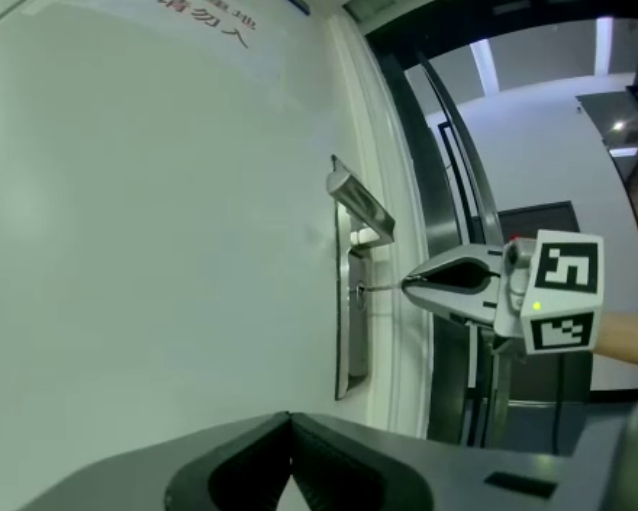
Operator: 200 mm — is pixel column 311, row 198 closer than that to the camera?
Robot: No
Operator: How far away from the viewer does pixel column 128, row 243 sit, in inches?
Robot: 4.3 in
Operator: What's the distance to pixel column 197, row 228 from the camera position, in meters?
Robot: 0.150 m
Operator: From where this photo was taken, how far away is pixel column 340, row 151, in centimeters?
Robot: 35.6 cm
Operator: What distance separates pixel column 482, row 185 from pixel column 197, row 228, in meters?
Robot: 0.761 m
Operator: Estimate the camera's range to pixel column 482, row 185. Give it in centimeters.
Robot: 59.9 cm
